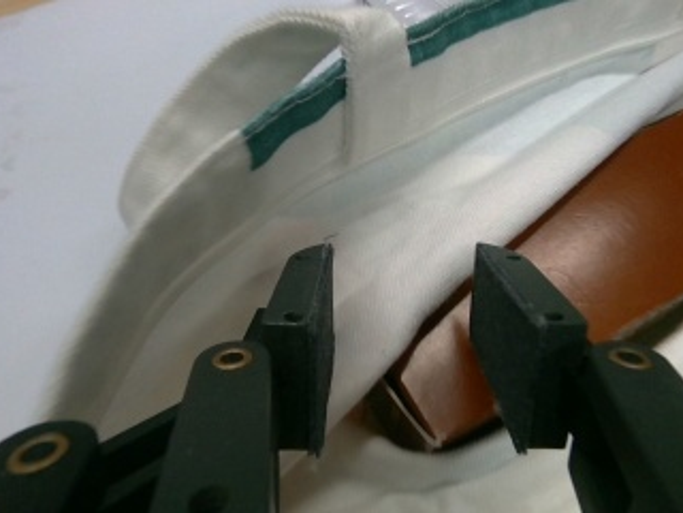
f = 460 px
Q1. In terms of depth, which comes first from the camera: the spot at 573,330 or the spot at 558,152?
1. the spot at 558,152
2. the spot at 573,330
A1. 2. the spot at 573,330

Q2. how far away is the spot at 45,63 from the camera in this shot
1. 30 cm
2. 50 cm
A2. 1. 30 cm

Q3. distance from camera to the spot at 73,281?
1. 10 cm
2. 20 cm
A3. 2. 20 cm

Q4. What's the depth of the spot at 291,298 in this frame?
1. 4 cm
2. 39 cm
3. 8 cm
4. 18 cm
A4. 3. 8 cm

